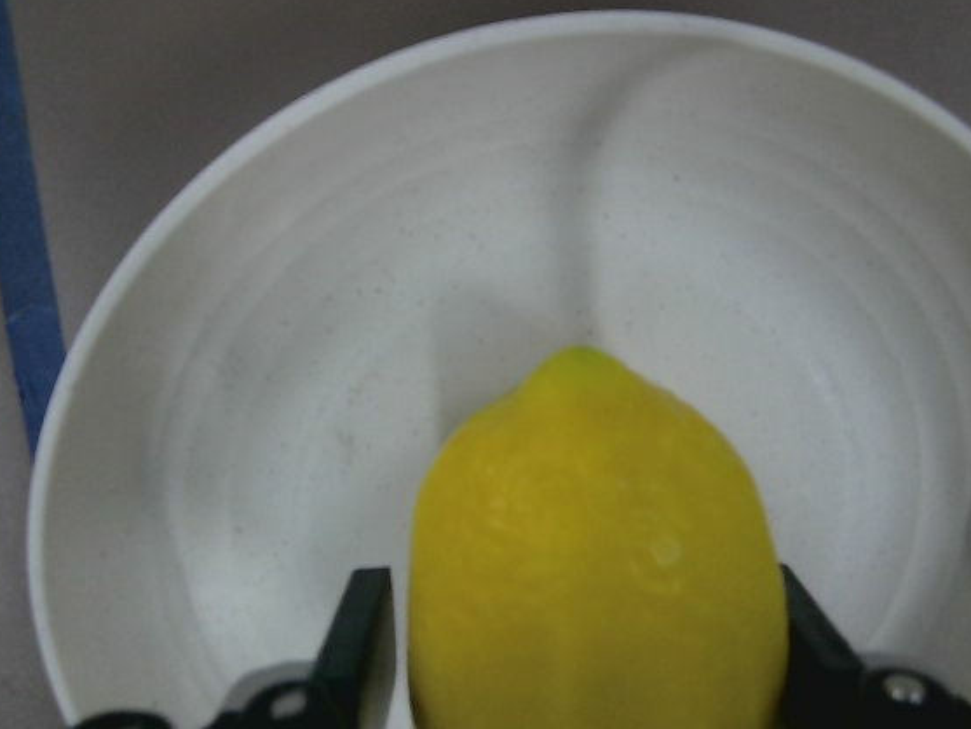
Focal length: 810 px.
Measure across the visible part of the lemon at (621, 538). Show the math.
Physical span ≈ 5.7 cm
Endpoints: (412, 538), (771, 538)
Apparent span = 771 - 412 = 359 px
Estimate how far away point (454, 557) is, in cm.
12.1
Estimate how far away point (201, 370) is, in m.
0.147
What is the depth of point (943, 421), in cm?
16.2
